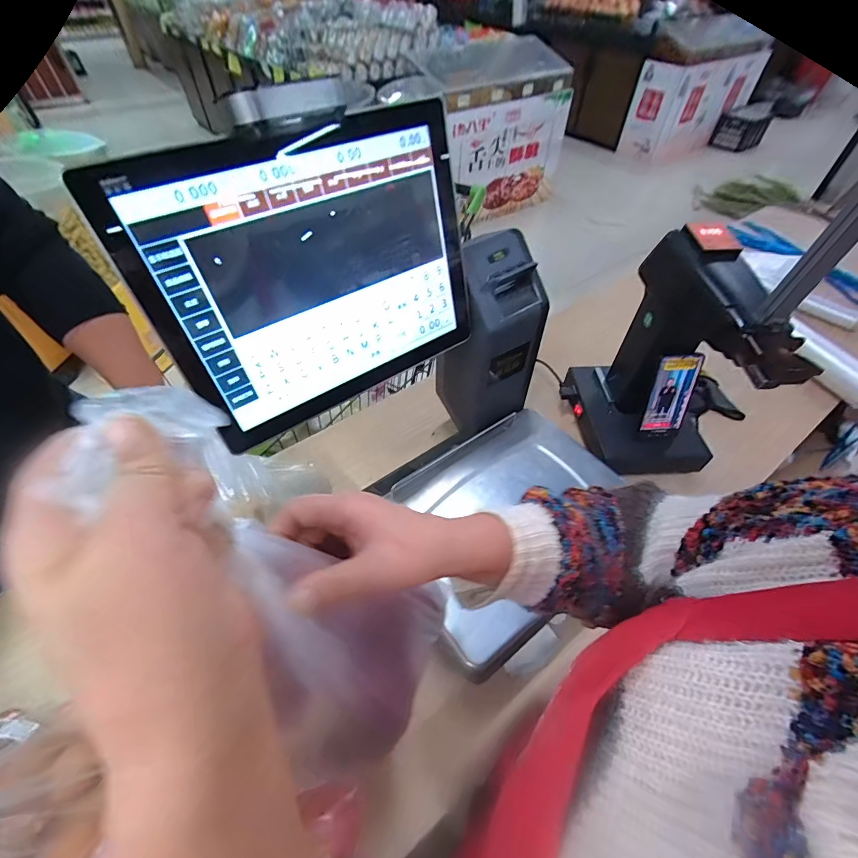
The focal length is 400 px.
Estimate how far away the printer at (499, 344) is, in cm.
64.8
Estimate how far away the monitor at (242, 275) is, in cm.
42.6
